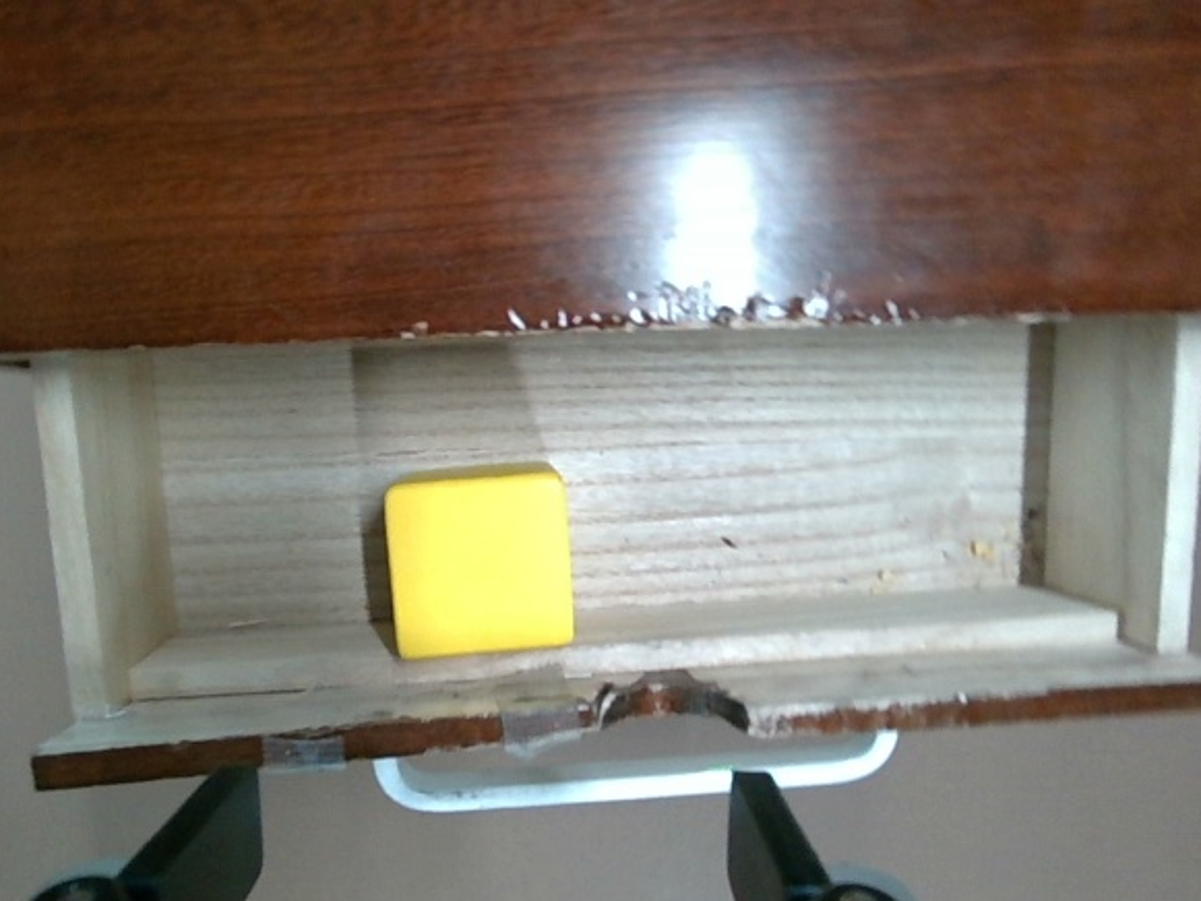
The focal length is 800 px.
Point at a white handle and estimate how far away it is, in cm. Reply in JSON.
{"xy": [819, 759], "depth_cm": 27.4}
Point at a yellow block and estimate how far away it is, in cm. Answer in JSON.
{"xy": [478, 536], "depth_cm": 22.4}
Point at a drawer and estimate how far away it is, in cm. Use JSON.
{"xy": [910, 525], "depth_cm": 28.6}
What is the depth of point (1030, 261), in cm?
19.1
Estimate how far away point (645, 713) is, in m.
0.23
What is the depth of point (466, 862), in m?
0.41
